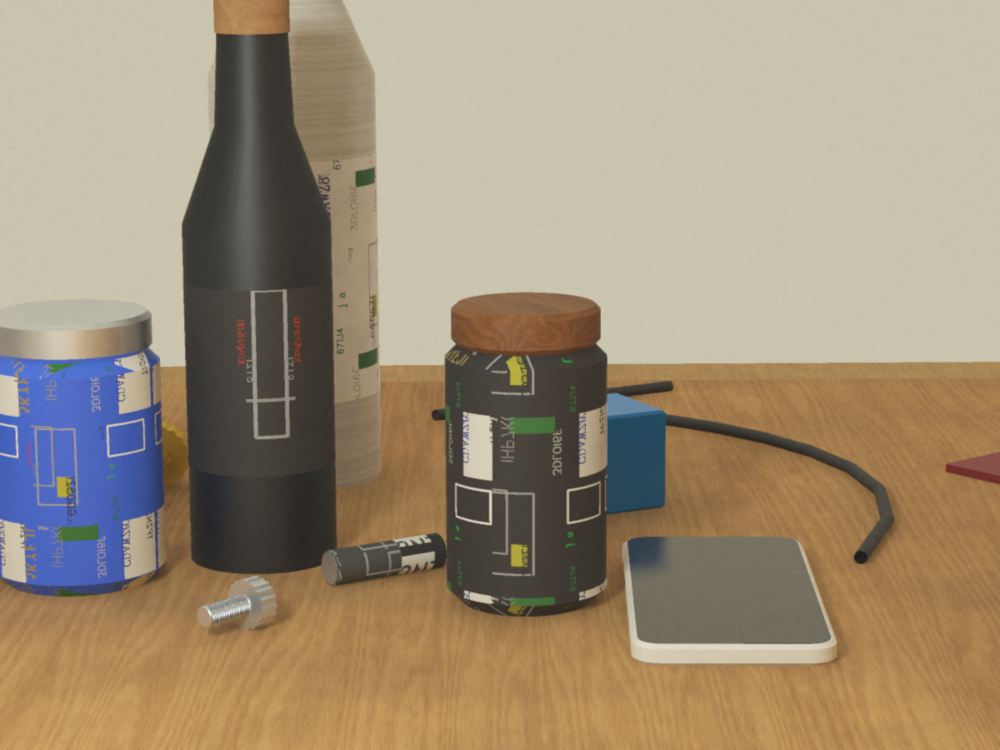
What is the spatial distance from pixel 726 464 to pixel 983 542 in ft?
0.569

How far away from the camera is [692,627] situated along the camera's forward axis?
932 millimetres

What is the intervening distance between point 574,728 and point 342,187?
1.233 ft

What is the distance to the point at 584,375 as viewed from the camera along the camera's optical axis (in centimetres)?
96.1

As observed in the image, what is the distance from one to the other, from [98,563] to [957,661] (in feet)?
1.080

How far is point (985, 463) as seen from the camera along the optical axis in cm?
120.2

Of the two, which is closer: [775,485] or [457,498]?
[457,498]

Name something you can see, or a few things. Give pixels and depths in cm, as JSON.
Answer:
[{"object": "phone", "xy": [724, 602], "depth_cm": 96.3}, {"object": "bolt", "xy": [242, 605], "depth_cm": 95.4}]

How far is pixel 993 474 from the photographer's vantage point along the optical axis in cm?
118.1

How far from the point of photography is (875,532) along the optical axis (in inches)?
42.23

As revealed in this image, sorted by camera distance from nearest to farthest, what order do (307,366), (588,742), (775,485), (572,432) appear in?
(588,742) → (572,432) → (307,366) → (775,485)

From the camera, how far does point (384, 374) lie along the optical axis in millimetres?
5571

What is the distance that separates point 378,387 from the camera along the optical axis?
1196mm

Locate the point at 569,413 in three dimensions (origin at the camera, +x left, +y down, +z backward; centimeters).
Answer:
(-2.6, 1.4, -95.9)

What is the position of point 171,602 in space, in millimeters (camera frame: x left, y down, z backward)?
(127, 88, -997)

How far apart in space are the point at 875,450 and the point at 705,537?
0.216m

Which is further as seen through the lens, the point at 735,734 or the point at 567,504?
the point at 567,504

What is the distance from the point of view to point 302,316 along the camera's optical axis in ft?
3.356
